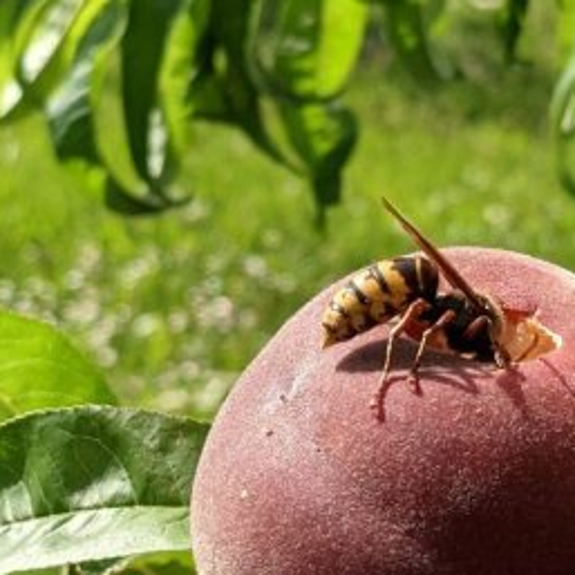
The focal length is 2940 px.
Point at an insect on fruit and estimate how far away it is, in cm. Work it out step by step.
Location: (432, 312)
Endpoints: (338, 289), (560, 343)
Size in pixels = sqrt((560 - 338)^2 + (343 - 289)^2) = 228 px
True size ≈ 3.0 cm
Distance from the camera = focal length * true size / size in pixels = 2940 * 3.0 / 228 = 38.7 cm
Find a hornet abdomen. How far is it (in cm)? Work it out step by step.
Location: (379, 296)
Endpoints: (323, 327), (432, 265)
Size in pixels = sqrt((432 - 323)^2 + (327 - 265)^2) = 125 px
True size ≈ 1.6 cm
Distance from the camera = focal length * true size / size in pixels = 2940 * 1.6 / 125 = 37.6 cm
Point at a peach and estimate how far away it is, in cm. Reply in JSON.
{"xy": [439, 522], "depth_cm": 36.2}
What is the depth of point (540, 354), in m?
0.379
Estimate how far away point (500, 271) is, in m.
0.392
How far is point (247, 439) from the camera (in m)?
0.378
